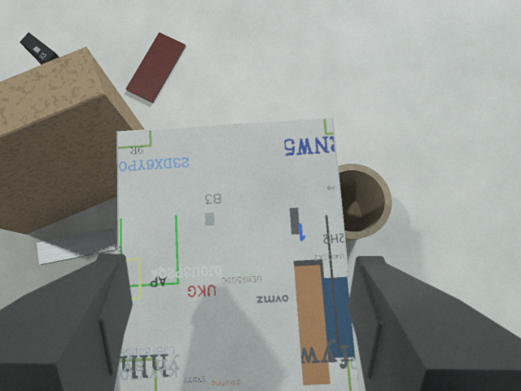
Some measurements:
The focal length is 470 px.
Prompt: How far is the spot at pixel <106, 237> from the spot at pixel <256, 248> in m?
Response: roughly 0.250 metres

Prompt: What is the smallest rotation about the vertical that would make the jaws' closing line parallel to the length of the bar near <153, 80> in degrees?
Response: roughly 63°

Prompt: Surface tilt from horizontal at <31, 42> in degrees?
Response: roughly 0°

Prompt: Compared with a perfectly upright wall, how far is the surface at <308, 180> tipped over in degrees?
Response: roughly 90°

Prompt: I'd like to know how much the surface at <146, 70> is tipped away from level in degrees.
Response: roughly 0°

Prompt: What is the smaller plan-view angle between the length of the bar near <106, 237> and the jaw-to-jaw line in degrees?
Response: roughly 11°

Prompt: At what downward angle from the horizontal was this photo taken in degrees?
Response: roughly 79°

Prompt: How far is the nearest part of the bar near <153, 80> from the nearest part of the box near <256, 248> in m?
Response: roughly 0.105 metres

